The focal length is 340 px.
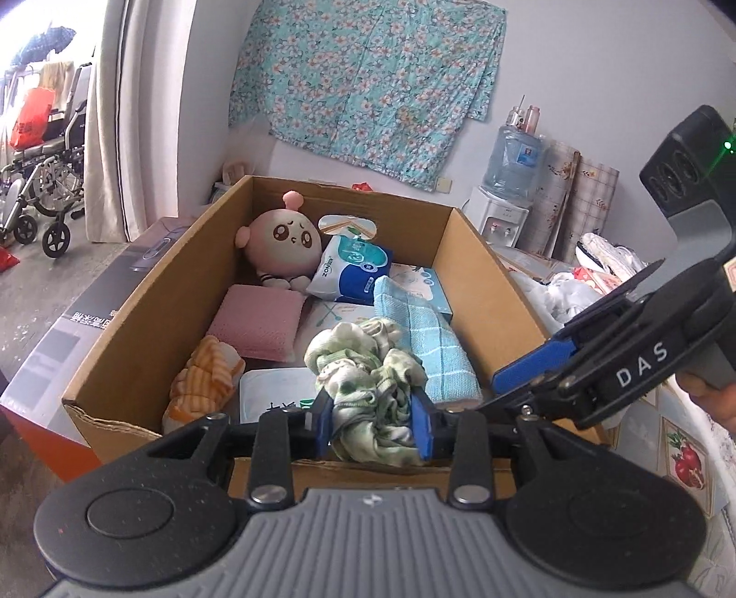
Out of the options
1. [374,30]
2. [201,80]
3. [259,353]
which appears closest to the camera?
[259,353]

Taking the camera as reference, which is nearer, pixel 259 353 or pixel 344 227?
pixel 259 353

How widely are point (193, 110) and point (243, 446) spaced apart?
5.065ft

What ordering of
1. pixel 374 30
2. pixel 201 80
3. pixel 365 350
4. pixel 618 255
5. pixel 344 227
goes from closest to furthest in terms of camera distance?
pixel 365 350 → pixel 344 227 → pixel 618 255 → pixel 201 80 → pixel 374 30

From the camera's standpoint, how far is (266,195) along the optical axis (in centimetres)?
43.0

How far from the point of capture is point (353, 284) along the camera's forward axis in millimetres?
387

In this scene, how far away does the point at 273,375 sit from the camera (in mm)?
234

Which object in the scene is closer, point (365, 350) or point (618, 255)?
point (365, 350)

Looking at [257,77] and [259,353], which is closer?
[259,353]

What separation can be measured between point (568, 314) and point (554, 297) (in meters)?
0.024

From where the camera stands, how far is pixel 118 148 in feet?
3.216

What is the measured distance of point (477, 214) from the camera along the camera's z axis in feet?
5.624

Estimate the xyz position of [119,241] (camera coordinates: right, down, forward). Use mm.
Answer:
(-1132, -334, 1217)

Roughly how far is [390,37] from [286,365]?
1745 millimetres

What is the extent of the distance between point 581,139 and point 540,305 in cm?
191.1

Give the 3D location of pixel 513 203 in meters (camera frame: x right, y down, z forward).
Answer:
(0.724, -0.578, 1.609)

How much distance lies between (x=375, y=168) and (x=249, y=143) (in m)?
0.692

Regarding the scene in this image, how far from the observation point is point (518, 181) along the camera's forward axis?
154.6 cm

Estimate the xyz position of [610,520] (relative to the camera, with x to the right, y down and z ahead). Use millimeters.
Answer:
(42, 36, 42)

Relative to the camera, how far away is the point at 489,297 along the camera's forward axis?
1.076ft

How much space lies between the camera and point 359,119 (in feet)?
5.111

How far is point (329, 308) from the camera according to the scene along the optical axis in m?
0.381

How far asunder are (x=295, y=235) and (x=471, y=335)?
23.5 cm
